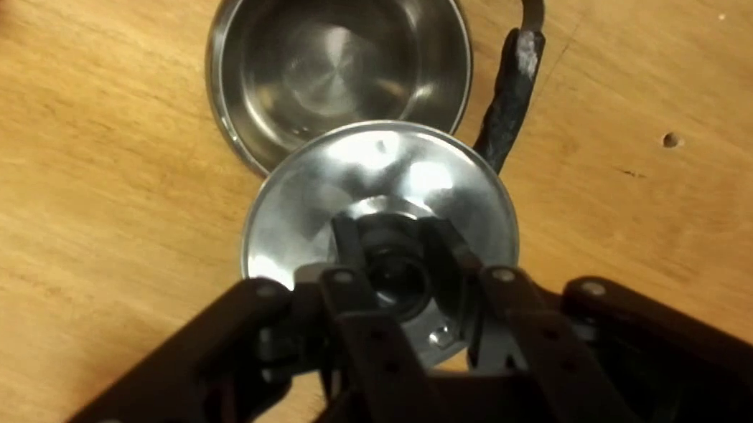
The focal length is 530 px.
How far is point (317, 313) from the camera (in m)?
0.118
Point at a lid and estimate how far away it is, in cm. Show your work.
Position in the image: (302, 208)
Edges: (249, 212), (504, 187)
Span in the image = √((504 − 249)² + (212 − 187)²) = 256 px
Real span ≈ 8.8 cm
Distance = focal length × real span / span in the image = 530 × 8.8 / 256 = 18.2 cm
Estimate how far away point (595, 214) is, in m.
0.296
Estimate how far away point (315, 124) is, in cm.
26.4
